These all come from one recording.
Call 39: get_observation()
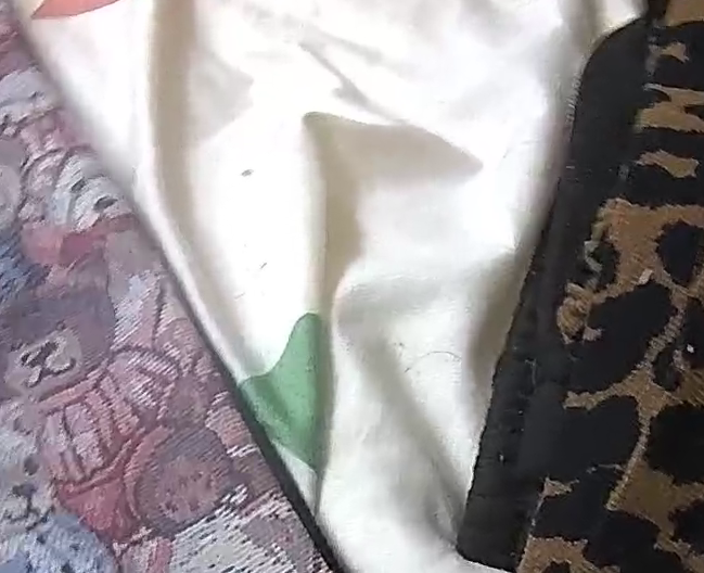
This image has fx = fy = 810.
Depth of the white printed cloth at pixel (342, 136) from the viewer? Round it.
It's roughly 10 inches from the lens.
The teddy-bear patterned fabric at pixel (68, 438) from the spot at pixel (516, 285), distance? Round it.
Roughly 5 inches in a straight line.
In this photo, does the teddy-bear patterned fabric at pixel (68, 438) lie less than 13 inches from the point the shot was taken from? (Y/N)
Y.
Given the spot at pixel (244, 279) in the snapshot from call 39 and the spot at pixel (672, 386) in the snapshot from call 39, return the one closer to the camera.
The spot at pixel (672, 386) in the snapshot from call 39 is nearer the lens.
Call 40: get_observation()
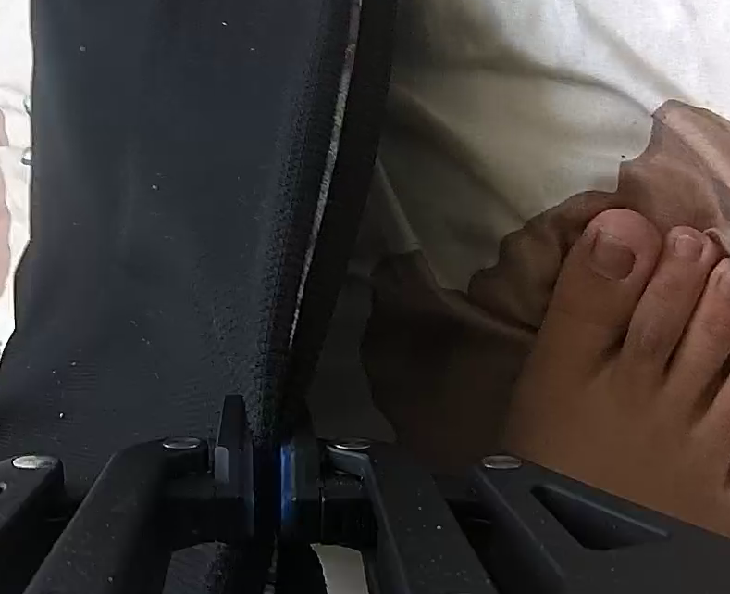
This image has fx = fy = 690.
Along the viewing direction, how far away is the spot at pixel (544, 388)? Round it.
About 8 inches from the camera.
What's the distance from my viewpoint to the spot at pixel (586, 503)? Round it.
Roughly 3 inches from the viewpoint.
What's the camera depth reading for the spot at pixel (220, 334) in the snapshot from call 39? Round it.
8 inches, roughly.
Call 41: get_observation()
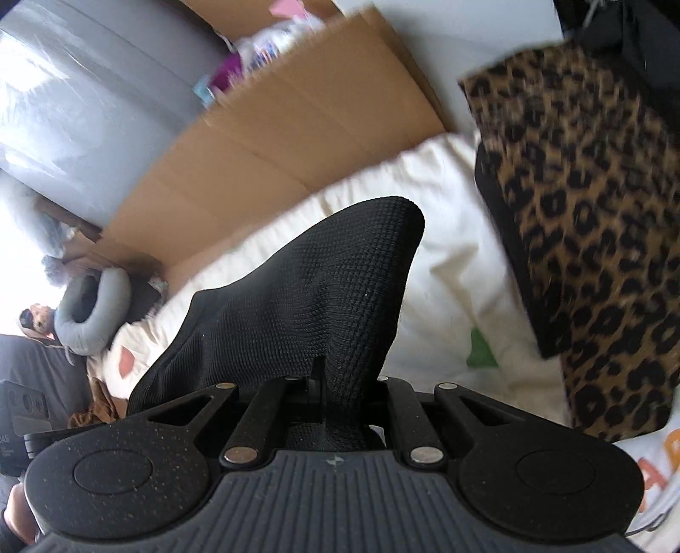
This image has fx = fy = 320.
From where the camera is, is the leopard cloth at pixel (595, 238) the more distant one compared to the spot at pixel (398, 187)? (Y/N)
N.
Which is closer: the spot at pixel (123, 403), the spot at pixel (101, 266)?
Pretty sure it's the spot at pixel (123, 403).
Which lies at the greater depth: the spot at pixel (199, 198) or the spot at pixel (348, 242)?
That would be the spot at pixel (199, 198).
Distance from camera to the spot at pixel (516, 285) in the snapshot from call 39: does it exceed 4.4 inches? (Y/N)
Y.
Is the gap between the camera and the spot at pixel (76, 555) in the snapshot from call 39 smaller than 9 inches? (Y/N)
Y.
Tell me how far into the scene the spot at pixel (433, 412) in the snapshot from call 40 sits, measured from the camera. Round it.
It's 10 inches away.
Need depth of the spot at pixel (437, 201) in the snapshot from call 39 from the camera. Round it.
It's about 10 inches away.
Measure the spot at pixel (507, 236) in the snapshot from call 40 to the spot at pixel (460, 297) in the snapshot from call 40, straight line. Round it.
Best guess: 1 inch.
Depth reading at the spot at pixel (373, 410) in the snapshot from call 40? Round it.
About 11 inches from the camera.
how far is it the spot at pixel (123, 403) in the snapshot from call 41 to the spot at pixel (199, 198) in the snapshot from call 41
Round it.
Best guess: 21 inches.
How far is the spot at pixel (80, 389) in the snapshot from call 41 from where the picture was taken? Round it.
Roughly 25 inches from the viewpoint.
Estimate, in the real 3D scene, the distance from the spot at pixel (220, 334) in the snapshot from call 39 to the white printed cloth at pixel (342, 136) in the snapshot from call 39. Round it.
The distance is about 3 inches.
